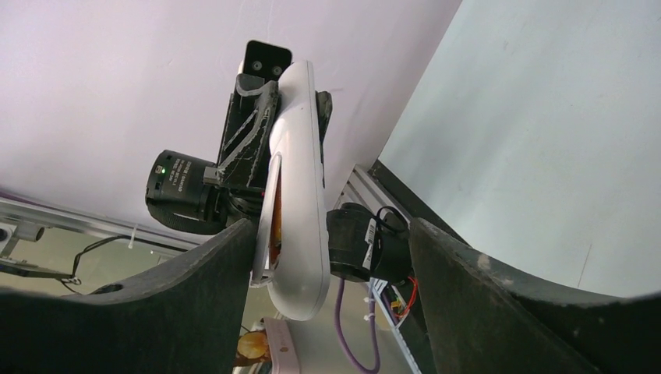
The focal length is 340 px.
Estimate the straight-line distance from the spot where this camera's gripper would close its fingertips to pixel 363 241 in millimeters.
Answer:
252

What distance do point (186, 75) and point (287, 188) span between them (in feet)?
1.784

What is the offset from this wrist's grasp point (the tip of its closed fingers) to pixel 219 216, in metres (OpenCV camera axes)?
(-0.103, 0.009, 0.156)

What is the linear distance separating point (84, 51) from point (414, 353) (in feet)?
2.207

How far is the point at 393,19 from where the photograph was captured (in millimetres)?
637

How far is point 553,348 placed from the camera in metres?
0.056

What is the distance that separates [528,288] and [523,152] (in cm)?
34.7

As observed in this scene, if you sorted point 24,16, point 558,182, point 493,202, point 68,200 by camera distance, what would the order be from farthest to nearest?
1. point 68,200
2. point 24,16
3. point 493,202
4. point 558,182

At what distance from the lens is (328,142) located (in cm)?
71.0

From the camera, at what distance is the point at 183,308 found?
0.079 metres

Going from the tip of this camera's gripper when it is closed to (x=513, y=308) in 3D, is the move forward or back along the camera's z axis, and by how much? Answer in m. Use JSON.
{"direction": "back", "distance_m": 0.084}

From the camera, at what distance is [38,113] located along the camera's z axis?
0.558 meters

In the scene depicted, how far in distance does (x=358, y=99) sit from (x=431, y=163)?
9.60 inches

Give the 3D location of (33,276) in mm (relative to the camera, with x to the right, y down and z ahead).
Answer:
(-544, 160, 603)

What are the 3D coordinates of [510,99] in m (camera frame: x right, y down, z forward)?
(0.219, -0.110, 0.412)

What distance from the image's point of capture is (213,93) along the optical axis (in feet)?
2.006

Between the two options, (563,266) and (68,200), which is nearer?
(563,266)

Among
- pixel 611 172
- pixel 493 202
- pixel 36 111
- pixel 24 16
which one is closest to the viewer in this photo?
pixel 611 172

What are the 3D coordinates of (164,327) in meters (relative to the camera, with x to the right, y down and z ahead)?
(-0.036, 0.029, 0.070)

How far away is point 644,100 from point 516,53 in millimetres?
179

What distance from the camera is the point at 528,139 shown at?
37.0 cm

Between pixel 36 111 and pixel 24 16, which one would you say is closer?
pixel 24 16

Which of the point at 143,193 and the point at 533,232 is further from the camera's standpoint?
the point at 143,193

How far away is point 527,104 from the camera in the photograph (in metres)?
0.385

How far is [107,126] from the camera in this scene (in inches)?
23.24

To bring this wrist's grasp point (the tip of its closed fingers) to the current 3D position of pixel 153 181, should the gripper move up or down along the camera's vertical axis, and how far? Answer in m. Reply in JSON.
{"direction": "up", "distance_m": 0.023}

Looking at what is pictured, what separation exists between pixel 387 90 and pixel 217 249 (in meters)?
0.643
